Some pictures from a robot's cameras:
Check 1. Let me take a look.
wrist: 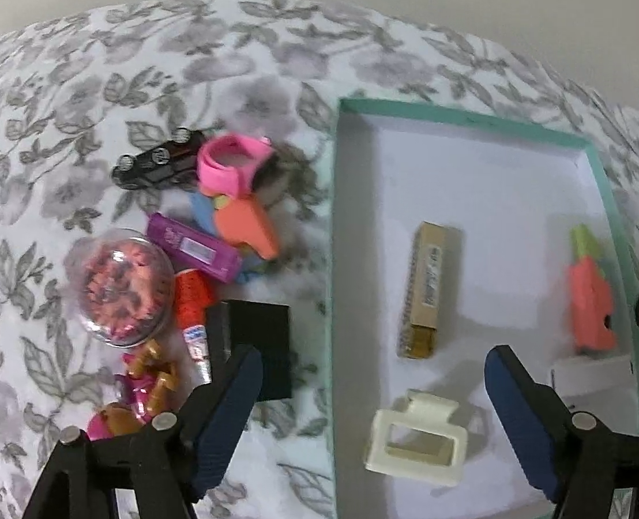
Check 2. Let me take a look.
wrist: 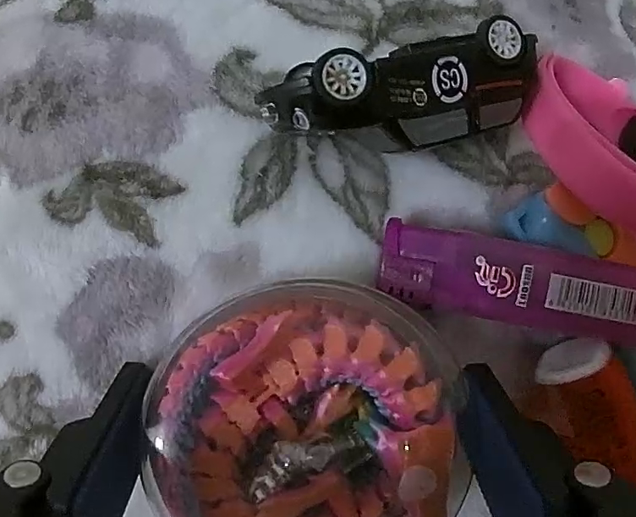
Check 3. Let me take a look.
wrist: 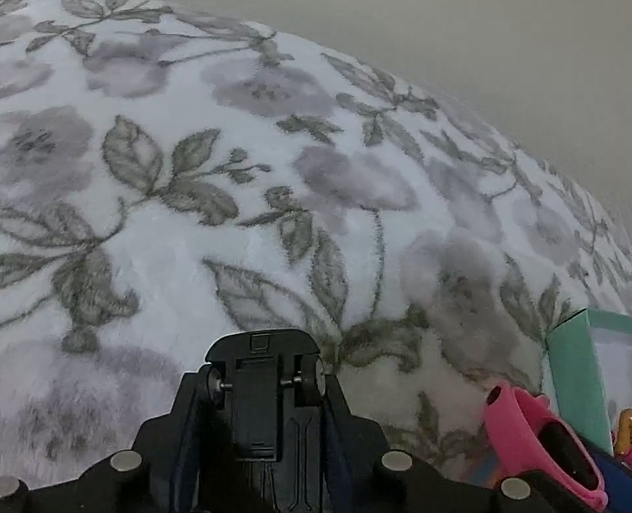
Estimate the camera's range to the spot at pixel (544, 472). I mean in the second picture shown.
0.076 m, roughly.

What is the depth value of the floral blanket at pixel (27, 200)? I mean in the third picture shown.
That's 0.129 m.

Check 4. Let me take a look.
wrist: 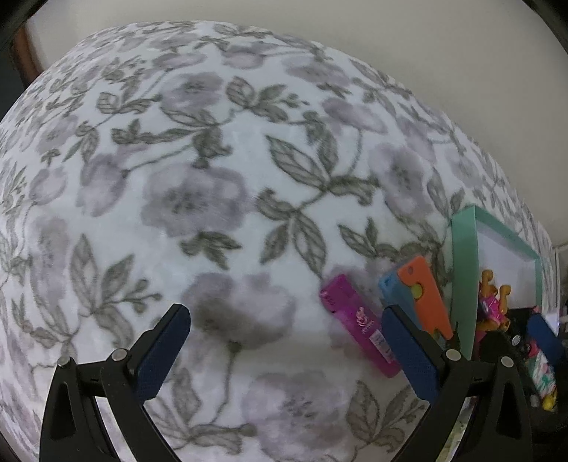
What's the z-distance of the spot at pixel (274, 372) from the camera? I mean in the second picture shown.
The depth is 0.100 m.

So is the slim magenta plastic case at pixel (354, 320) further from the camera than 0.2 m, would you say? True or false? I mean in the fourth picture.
false

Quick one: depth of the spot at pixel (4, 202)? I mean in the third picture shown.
Its depth is about 0.124 m.

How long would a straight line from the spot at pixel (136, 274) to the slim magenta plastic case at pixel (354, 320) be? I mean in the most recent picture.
Approximately 0.134 m.

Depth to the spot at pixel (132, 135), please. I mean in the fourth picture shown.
0.146 m or so.

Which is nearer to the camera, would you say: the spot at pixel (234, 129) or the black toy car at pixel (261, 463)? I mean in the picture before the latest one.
The black toy car at pixel (261, 463) is closer to the camera.

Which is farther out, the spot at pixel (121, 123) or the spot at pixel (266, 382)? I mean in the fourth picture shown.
That's the spot at pixel (121, 123).

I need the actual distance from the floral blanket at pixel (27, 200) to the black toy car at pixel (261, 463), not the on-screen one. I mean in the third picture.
About 0.131 m, straight-line.

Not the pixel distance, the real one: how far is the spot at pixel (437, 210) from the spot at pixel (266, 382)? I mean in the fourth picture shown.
That's roughly 0.196 m.

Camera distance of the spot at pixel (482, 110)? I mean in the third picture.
0.320 m, roughly.

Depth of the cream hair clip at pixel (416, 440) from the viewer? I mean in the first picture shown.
Depth: 0.181 m.

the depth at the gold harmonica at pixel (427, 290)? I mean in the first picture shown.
Depth: 0.191 m.

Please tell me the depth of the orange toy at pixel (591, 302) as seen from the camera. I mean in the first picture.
Roughly 0.189 m.

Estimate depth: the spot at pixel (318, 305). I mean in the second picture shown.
0.106 m from the camera.

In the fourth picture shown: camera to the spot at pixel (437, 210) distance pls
The camera is 0.174 m from the spot at pixel (437, 210).

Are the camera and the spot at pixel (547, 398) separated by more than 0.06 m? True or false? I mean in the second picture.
true

